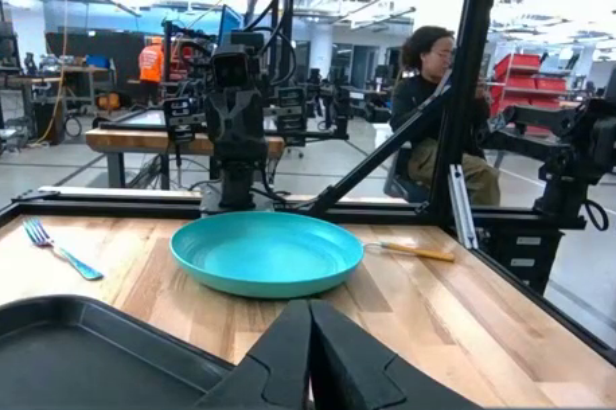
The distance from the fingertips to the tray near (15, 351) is 37.1 cm.
